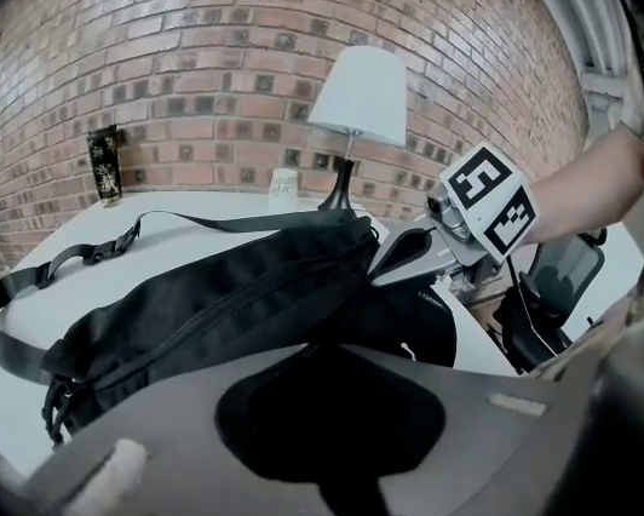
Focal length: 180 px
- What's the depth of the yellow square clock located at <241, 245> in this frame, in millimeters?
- No yellow square clock in this image.
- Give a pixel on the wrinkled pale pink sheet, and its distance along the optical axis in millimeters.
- Wrinkled pale pink sheet not visible.
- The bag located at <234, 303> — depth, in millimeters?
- About 113 mm.
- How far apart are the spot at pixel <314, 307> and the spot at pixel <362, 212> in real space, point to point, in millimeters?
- About 432 mm.
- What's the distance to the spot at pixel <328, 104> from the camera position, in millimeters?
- About 276 mm.
